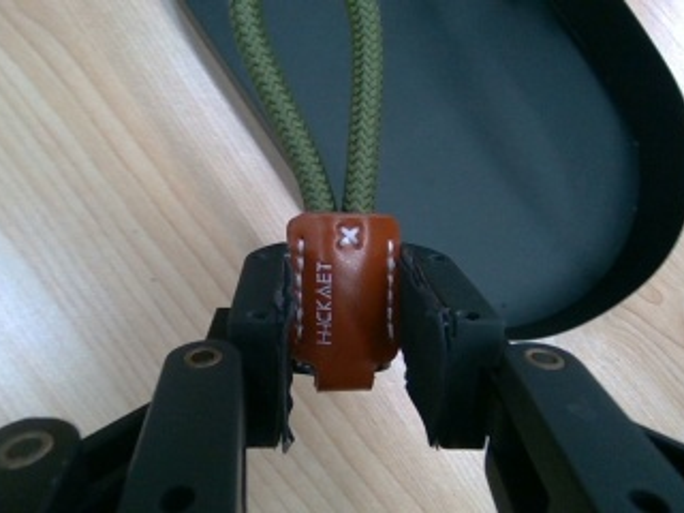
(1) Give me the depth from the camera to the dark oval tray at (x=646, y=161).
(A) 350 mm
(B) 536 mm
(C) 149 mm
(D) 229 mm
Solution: D
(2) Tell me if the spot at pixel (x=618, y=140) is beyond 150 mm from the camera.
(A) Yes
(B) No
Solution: A
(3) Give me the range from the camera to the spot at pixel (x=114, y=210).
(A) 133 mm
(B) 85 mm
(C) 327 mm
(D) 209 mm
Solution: D
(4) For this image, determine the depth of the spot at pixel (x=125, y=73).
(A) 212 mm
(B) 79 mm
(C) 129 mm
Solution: A
